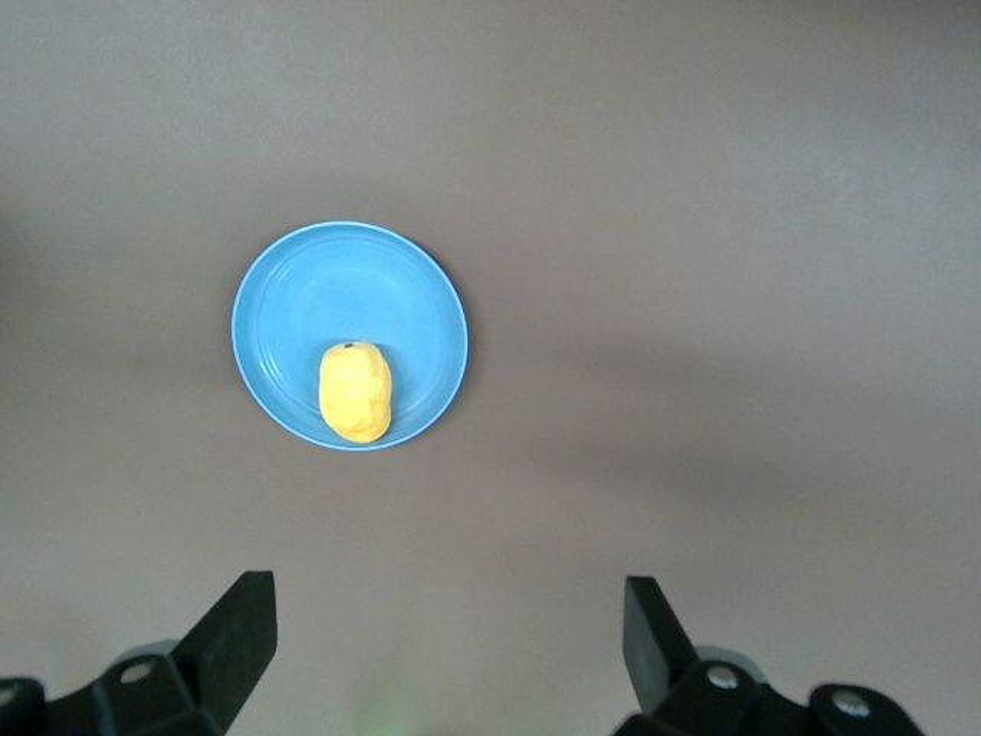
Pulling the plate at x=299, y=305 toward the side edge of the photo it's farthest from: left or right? Right
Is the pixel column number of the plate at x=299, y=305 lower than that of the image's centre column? Yes
